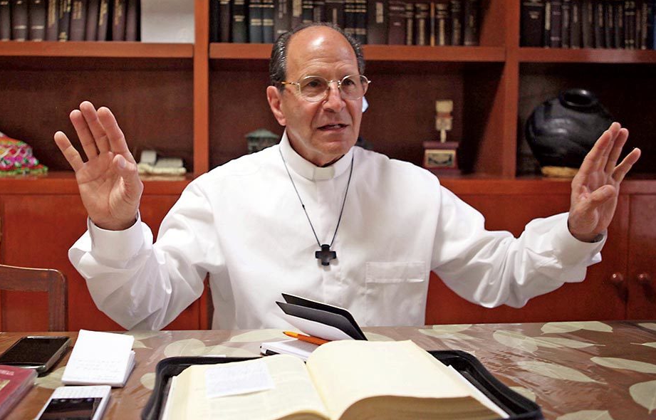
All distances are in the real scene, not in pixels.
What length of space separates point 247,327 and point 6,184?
1077 mm

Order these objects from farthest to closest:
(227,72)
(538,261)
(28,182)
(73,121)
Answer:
(227,72)
(28,182)
(538,261)
(73,121)

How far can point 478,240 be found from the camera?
1764 millimetres

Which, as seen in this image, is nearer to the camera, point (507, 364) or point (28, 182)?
point (507, 364)

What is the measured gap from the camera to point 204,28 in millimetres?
2304

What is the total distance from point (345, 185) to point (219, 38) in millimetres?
926

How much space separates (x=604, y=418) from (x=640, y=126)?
229 cm

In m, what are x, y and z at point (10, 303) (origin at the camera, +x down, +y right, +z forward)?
(0.32, -1.07, 2.28)

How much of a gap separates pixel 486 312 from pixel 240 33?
1.35 m

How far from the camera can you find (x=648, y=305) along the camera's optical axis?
7.87 ft

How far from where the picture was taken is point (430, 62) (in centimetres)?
245

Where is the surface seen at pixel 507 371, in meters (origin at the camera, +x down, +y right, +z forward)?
(0.25, 0.28, 1.05)

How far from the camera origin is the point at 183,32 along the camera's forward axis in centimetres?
244

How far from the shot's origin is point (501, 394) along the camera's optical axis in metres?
0.86

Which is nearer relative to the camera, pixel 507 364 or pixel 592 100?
pixel 507 364

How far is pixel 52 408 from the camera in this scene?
0.85 meters

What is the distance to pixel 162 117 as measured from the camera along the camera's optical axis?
8.85ft

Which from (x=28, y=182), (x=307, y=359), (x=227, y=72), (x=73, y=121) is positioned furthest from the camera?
(x=227, y=72)

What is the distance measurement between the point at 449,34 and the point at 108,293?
1.75m

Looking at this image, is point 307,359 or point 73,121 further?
point 73,121

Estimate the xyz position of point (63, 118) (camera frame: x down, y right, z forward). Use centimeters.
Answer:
(-36, -105, 267)

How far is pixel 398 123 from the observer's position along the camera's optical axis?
9.08 ft

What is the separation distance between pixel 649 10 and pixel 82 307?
240 centimetres
